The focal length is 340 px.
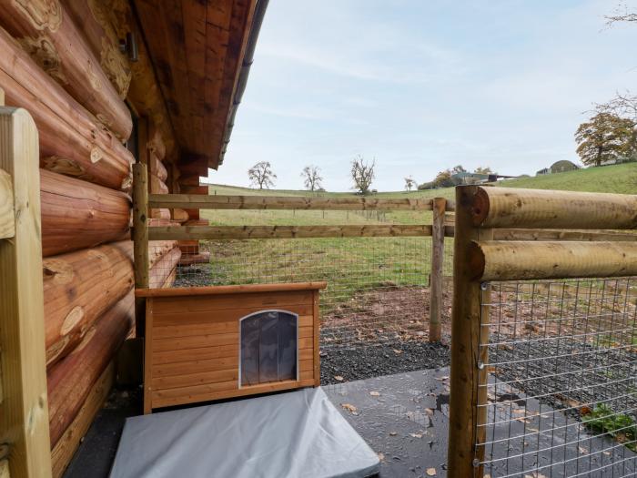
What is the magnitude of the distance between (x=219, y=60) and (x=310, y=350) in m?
2.88

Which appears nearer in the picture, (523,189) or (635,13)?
(523,189)

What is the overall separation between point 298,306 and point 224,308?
2.16 feet

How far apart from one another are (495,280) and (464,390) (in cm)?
45

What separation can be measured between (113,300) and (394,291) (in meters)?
4.73

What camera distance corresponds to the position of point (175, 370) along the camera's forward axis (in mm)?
2713

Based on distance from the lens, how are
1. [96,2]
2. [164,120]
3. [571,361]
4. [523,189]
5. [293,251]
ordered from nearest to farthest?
[523,189] < [96,2] < [571,361] < [164,120] < [293,251]

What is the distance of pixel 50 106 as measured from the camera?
1.56 meters

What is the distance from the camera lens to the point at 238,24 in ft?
8.34

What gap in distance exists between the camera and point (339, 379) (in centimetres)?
342

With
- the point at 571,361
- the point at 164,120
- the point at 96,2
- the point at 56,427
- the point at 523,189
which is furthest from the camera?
the point at 164,120

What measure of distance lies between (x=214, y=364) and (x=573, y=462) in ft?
8.80

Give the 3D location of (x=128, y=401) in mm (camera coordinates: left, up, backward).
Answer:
(1610, -1375, -2844)

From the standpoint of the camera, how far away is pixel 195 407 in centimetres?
272

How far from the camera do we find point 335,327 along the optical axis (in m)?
4.69

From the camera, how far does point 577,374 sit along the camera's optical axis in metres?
3.47

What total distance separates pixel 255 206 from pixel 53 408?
2242mm

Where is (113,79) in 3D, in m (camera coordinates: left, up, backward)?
(1.76, 1.37, -2.88)

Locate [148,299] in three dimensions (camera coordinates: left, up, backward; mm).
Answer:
(1354, -479, -2674)

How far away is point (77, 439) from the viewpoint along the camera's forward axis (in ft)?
7.29

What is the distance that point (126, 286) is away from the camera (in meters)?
3.17

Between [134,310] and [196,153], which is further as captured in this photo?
[196,153]

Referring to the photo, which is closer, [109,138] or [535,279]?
[535,279]
